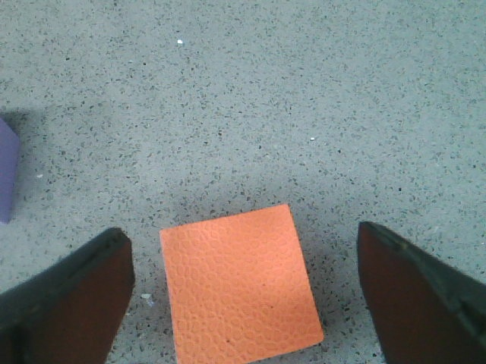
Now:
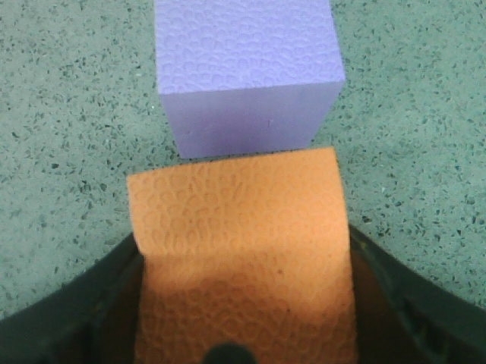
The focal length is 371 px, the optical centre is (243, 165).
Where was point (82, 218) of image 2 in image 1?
out of view
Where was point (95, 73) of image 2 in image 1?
out of view
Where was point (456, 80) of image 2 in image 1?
[148, 167]
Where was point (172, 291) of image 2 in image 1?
out of view
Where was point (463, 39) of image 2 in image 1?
[164, 134]
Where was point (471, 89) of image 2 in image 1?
[158, 174]
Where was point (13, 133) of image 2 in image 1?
out of view
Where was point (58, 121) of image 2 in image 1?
out of view
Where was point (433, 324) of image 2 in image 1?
on the gripper
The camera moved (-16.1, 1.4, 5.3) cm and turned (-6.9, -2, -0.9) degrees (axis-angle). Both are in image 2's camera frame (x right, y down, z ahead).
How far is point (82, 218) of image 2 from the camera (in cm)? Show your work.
Match in image 1: out of view, so can't triangulate
Depth: about 16.2 cm
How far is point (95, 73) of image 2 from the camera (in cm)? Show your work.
Match in image 1: out of view, so can't triangulate
Depth: about 18.6 cm
